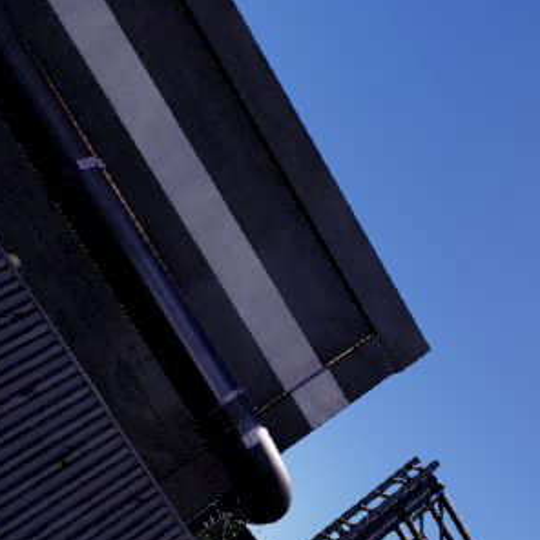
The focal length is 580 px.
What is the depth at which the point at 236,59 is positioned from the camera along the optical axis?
44.1 feet

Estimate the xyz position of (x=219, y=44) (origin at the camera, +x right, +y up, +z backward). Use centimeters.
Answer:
(-100, 464, -1339)

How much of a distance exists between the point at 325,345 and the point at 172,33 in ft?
24.1

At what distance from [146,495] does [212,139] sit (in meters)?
8.41

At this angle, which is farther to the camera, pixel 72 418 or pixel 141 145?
pixel 141 145

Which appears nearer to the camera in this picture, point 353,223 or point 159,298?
point 159,298

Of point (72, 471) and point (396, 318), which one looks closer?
point (72, 471)

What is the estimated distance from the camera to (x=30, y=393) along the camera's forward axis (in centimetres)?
657

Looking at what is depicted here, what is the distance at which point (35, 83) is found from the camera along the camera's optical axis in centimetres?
1081

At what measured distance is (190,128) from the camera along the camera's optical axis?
42.8 feet

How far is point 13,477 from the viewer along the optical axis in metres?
6.34

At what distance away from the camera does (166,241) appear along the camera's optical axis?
12.3 m

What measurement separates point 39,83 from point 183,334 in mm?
4885

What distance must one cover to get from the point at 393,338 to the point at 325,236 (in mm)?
2756

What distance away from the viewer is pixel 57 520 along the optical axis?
6316 mm

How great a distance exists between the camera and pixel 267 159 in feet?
44.0

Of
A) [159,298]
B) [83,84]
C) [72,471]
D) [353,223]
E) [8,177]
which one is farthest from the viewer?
[353,223]

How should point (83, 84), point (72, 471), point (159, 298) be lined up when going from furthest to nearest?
point (83, 84) → point (159, 298) → point (72, 471)

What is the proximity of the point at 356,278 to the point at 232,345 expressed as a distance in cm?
320

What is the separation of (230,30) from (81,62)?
3.21 meters

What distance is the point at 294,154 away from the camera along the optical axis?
43.8 feet

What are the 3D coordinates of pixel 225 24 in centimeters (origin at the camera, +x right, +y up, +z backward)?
(-88, 510, -1354)

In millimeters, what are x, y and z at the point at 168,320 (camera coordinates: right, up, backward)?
(-1757, -942, -10439)
